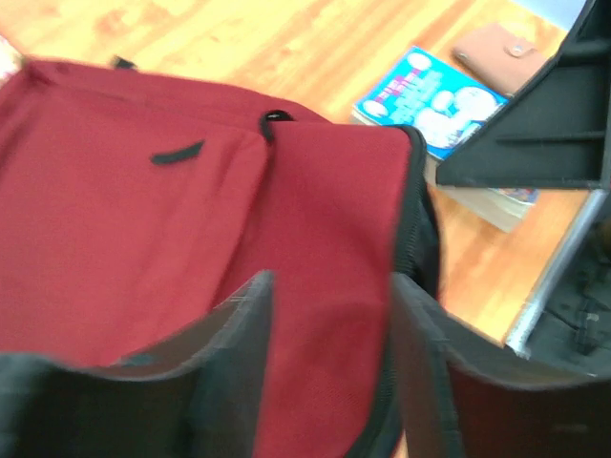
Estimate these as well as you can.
Relative to the bag @ x=135, y=186, tell me if the book @ x=427, y=95 is right or left in the image.
Answer:
Right.
vertically in the picture, does the bag @ x=135, y=186 go down or up to reach the book @ x=427, y=95?
Answer:
Up.
